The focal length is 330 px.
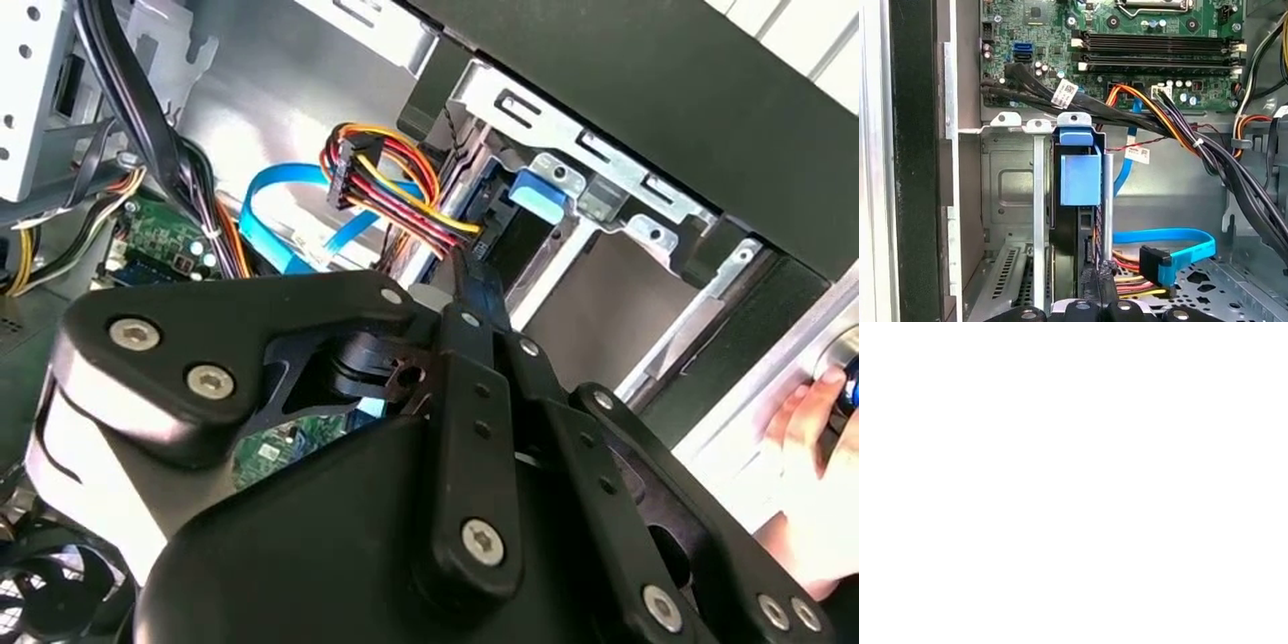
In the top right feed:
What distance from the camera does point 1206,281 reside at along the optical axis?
0.286 meters

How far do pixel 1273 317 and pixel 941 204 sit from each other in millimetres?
223

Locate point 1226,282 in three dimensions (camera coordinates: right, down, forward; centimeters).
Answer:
(13.0, 10.2, 27.5)

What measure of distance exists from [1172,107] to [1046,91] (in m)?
0.104

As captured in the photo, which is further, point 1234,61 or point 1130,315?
point 1234,61

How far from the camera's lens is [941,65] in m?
0.147

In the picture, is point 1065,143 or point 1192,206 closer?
point 1065,143

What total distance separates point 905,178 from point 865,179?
21.2cm

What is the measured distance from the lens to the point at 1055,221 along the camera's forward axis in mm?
175

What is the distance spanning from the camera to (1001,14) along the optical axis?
29.1 cm

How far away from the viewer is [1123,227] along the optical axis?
0.336 meters

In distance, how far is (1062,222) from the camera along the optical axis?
175 mm

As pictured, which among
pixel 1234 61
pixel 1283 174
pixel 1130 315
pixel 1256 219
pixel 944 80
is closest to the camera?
pixel 1130 315

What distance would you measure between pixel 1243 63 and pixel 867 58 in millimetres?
347

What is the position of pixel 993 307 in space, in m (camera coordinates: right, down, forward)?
(-0.050, 0.093, 0.208)

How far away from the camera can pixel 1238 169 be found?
9.54 inches

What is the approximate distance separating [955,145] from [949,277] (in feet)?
0.212

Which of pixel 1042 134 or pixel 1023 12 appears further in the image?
pixel 1023 12

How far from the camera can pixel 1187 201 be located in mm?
337

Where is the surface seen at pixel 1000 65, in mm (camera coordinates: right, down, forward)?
(-66, -86, 294)

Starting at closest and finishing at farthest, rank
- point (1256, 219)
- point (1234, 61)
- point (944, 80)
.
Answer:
point (944, 80), point (1256, 219), point (1234, 61)

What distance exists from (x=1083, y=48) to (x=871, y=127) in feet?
0.706

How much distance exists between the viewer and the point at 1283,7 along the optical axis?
28.8cm
